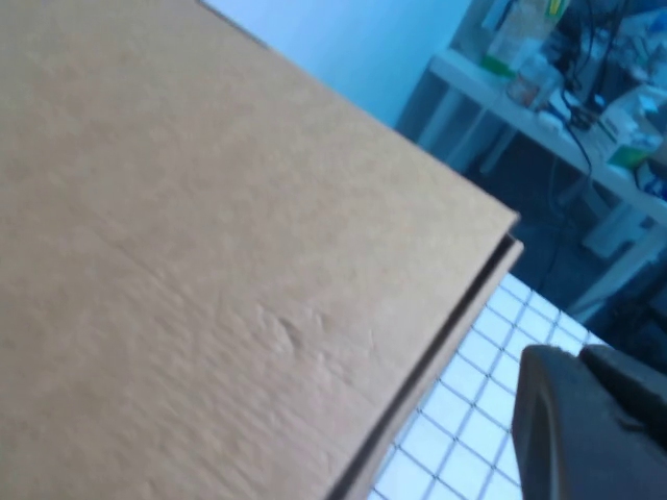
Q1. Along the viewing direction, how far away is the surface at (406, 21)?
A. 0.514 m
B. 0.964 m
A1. B. 0.964 m

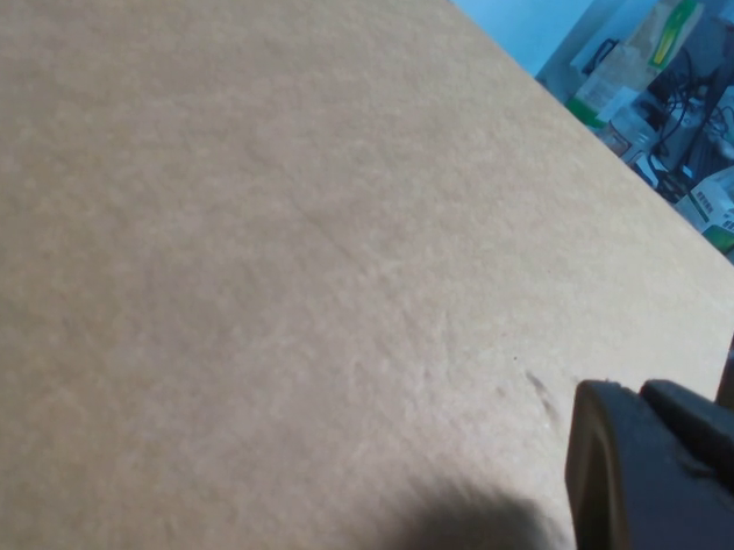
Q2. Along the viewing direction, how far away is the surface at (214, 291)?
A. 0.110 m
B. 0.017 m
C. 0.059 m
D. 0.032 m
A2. A. 0.110 m

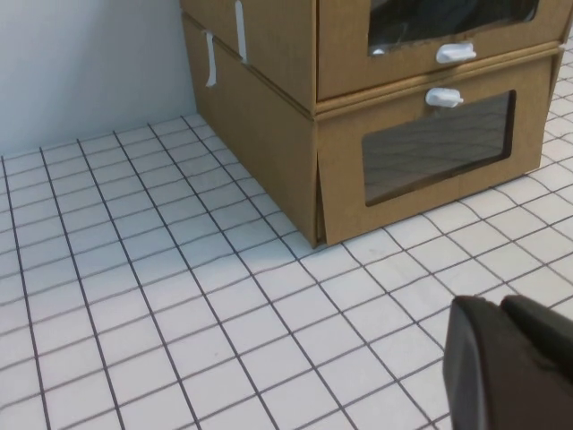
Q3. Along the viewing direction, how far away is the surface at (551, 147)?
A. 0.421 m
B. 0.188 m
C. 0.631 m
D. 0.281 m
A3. C. 0.631 m

